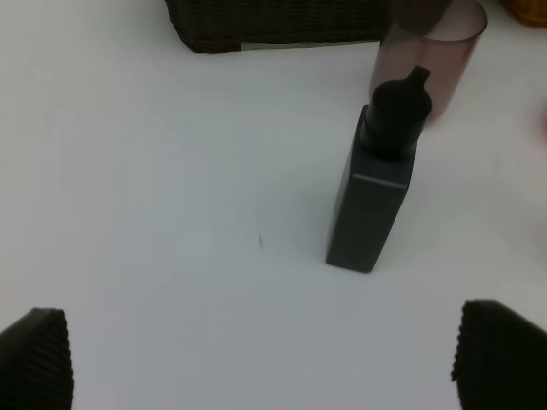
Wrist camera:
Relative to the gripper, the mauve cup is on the right.
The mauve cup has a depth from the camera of 463 mm.
